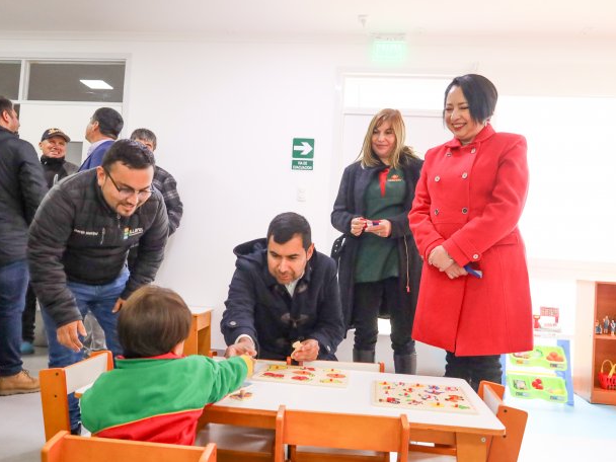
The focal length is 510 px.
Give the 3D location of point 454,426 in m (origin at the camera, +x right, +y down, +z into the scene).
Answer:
(0.31, 0.42, 1.09)

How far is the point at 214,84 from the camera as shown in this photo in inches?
170

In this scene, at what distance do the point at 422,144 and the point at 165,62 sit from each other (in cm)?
230

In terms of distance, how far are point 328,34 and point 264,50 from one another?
0.55m

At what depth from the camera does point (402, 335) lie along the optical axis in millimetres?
2478

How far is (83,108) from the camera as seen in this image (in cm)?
444

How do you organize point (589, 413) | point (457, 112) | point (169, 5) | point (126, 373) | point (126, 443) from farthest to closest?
point (169, 5), point (589, 413), point (457, 112), point (126, 373), point (126, 443)

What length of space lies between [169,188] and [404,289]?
7.66 feet

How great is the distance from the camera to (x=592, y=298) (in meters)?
3.39

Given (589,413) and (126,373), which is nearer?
(126,373)

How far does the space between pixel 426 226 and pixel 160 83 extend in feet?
10.7

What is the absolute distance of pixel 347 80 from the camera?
14.1 feet

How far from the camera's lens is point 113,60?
4477 mm

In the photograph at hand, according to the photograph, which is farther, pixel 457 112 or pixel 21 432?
pixel 21 432

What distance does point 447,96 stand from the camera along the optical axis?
1.91 metres

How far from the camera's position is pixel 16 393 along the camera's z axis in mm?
2837

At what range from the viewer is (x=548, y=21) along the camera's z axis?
3759 mm

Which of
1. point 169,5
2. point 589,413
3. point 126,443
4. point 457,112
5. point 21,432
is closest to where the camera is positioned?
point 126,443

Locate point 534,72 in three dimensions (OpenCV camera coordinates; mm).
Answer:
(1801, -1261, 4056)

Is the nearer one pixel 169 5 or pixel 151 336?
pixel 151 336

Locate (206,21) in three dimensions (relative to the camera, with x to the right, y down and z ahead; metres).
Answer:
(-0.82, -1.68, 4.09)

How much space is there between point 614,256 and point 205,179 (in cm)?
334

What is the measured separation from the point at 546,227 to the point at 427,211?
2526 mm
